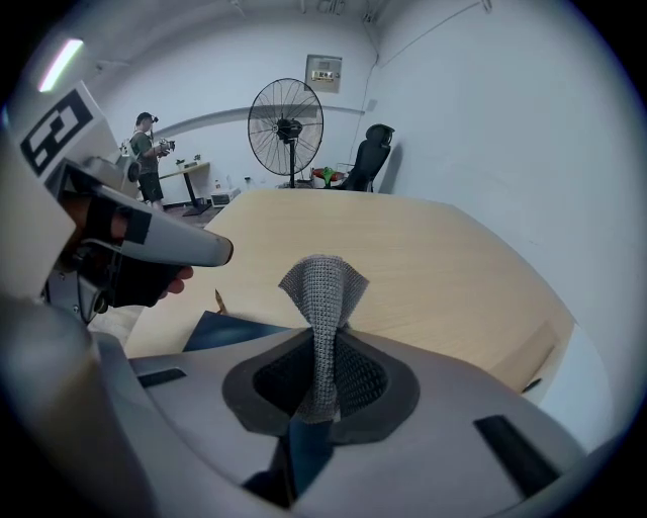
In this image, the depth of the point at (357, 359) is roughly 6.6 centimetres.
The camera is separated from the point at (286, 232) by 30.7 centimetres.
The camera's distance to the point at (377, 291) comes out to 19.7 centimetres.
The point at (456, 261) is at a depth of 26.2 centimetres.
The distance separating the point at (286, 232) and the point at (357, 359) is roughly 27.5 centimetres.
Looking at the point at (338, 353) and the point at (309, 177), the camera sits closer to the point at (338, 353).
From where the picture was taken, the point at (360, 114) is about 166.9 centimetres away.
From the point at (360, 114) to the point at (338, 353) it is 256.6 centimetres.
